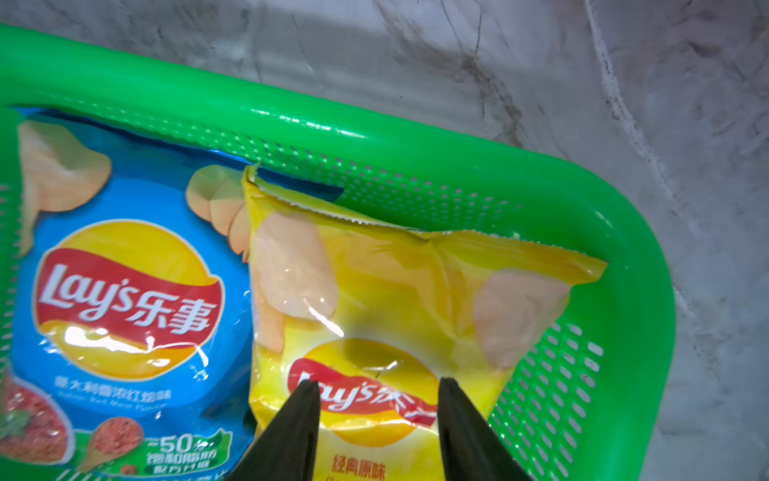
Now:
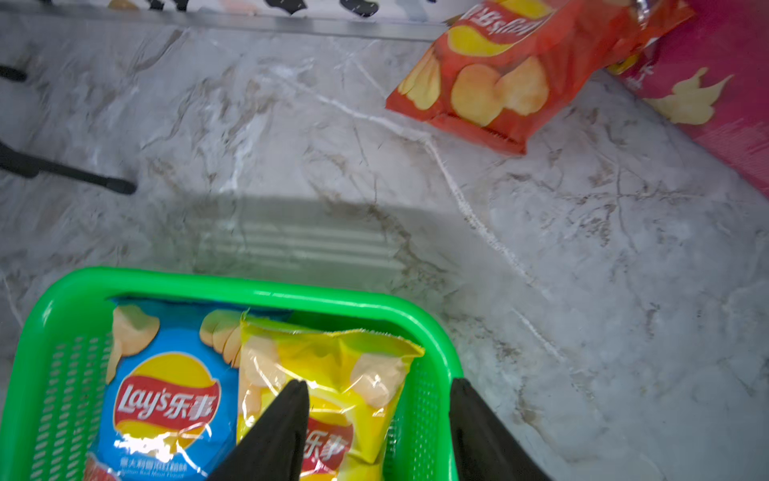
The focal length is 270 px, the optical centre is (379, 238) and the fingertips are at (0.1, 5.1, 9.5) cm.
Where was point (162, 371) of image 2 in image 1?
[119, 250]
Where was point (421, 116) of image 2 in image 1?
out of view
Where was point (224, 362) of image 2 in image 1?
[231, 251]
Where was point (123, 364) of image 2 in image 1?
[44, 227]
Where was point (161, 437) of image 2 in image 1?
[122, 353]
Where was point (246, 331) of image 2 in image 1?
[259, 204]
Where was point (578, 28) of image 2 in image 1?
out of view
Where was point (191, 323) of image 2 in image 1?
[170, 177]
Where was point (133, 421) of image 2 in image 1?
[72, 323]
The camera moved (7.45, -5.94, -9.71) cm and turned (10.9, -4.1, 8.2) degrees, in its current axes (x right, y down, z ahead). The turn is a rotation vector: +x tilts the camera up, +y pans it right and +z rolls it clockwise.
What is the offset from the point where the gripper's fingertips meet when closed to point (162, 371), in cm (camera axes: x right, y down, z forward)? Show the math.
Match in image 1: (119, 250)
Lens distortion: small, but non-square pixels can throw off triangulation
Depth by eye ≈ 23.3 cm
Right of the camera ≈ -18.8 cm
Down from the camera ≈ 10.7 cm
From the fingertips = (right, down, depth) - fingertips = (-18.8, 10.7, 23.3) - (0.1, 5.1, 9.5) = (-18.9, 5.6, 13.8) cm
Between the fingers? no
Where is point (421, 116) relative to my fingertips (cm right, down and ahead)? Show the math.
Match in image 1: out of view, so can't triangulate
Depth by eye ≈ 26.2 cm
Right of the camera ≈ 4.1 cm
Down from the camera ≈ -11.1 cm
From the fingertips = (right, down, depth) - fingertips = (4.1, -11.1, 26.2) - (0.1, 5.1, 9.5) = (4.0, -16.2, 16.7) cm
Between the fingers? no
